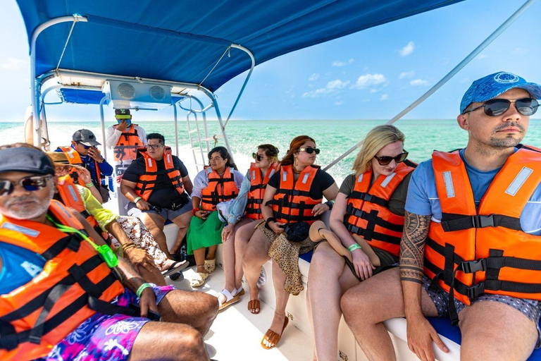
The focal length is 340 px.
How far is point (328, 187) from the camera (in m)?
1.950
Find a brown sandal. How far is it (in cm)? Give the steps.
Position in the image: (273, 336)
Endpoints: (263, 347), (289, 319)
Size in the image = √((289 - 263)² + (347 - 319)²) = 38 px
True size ≈ 18.7 cm
Distance = focal length · true size / size in the image = 340 · 18.7 / 38 = 167.3 cm
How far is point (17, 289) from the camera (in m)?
1.048
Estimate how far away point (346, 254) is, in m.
1.417
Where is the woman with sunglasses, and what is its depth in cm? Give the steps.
Position in the image: (288, 228)
Endpoints: (263, 347), (309, 137)
Size in the image = √((309 - 263)² + (347 - 137)²) = 215 px
True size ≈ 120.6 cm
Distance = focal length · true size / size in the image = 340 · 120.6 / 215 = 190.7 cm
